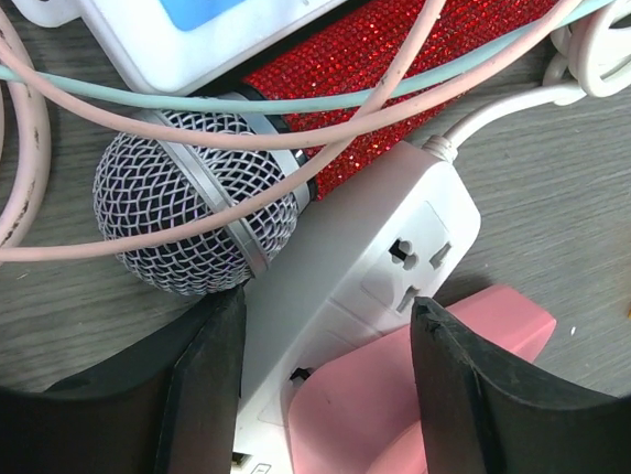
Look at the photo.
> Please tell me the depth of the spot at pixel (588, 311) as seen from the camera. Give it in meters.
0.274 meters
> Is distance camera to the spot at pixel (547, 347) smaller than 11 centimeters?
Nope
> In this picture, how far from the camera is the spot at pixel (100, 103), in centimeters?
13.2 centimeters
